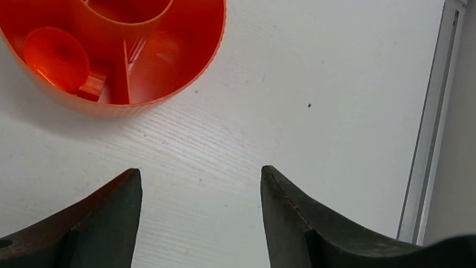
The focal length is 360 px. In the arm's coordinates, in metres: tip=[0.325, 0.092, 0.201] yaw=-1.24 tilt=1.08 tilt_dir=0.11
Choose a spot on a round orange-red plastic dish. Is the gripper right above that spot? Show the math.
Round orange-red plastic dish: at (114, 38)
Spot straight below the gripper: (133, 183)
Gap right in the image ≈ -0.030 m
Gap up in the image ≈ 0.085 m
Image right, in the arm's axes = (cos(yaw), sin(yaw)) = (cos(-1.24), sin(-1.24)) = (0.325, -0.946)
Image up, in the arm's axes = (-sin(yaw), cos(yaw)) = (0.946, 0.325)
Move = gap right · image right + gap up · image up = -0.030 · (0.325, -0.946) + 0.085 · (0.946, 0.325) = (0.071, 0.056) m
New position = tip + move = (0.325, 0.092) + (0.071, 0.056) = (0.396, 0.148) m
Distance to move = √(0.071² + 0.056²) = 0.090 m
Lined up (within 0.02 m)? 0.090 ≥ 0.02, so no
